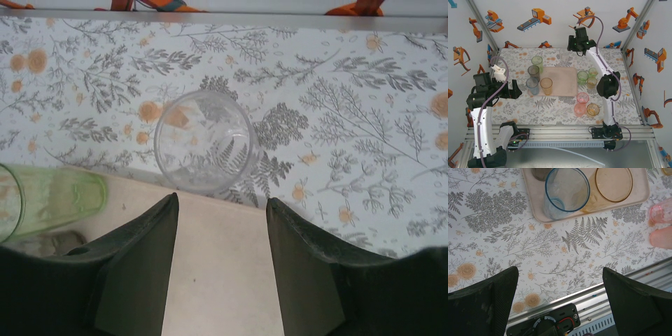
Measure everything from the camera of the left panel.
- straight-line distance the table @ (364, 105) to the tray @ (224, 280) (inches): 10.7
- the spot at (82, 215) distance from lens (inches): 14.0
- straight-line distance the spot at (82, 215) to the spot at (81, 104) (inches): 6.8
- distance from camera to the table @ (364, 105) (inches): 12.5
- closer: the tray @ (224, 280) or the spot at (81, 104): tray @ (224, 280)
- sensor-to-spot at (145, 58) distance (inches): 15.4
